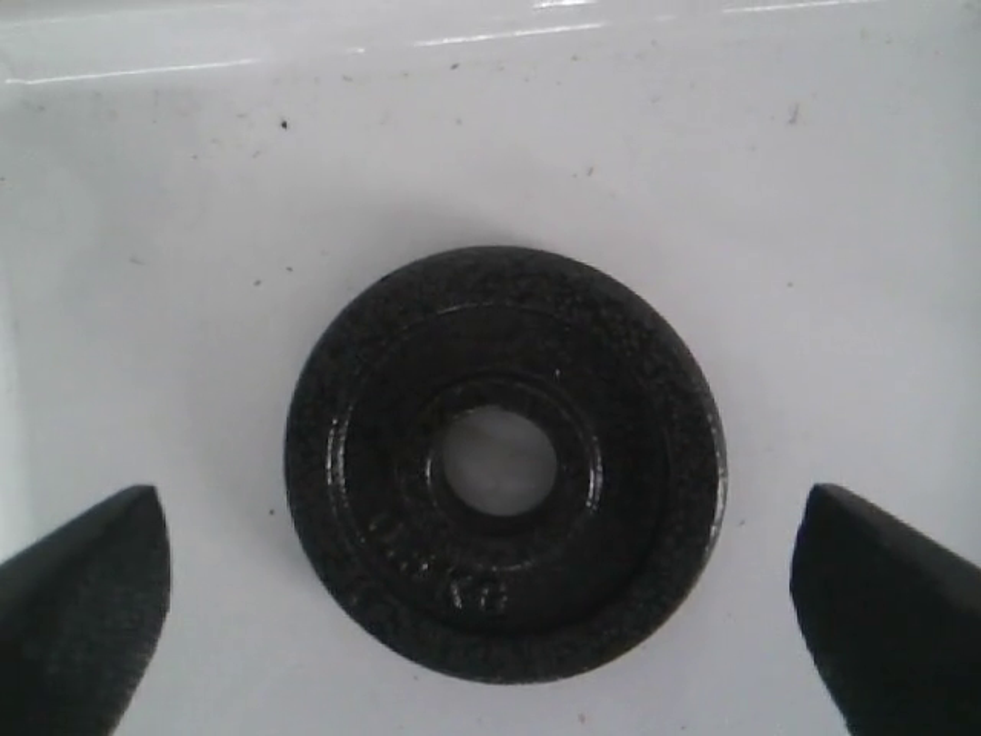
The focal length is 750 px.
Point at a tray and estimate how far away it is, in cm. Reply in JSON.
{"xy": [767, 154], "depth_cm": 15.8}
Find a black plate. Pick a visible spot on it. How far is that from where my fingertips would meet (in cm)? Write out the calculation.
Where the fingertips would meet: at (484, 535), depth ≈ 12.0 cm
Black plate: at (505, 462), depth ≈ 17.0 cm
Ahead = object depth - fingertip depth = 17.0 - 12.0 = 5.0 cm
Right of the fingertips ≈ 0.4 cm
Down from the fingertips ≈ -0.3 cm
Straight-line distance = sqrt(ahead^2 + right^2 + down^2) = sqrt(5.0^2 + 0.4^2 + (-0.3)^2) = 5.0 cm
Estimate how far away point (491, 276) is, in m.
0.16
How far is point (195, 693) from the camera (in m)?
0.19
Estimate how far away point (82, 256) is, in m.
0.18
